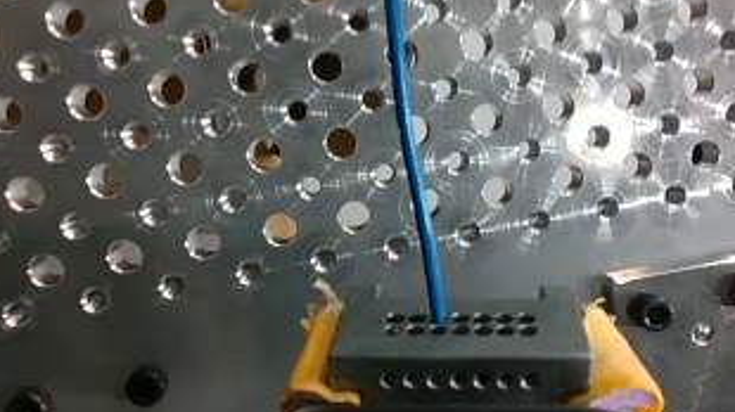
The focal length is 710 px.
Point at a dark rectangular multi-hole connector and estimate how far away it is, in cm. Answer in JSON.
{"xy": [506, 353], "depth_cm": 10.8}
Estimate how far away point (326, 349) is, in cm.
11.5
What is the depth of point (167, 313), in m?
0.191
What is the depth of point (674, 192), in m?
0.204
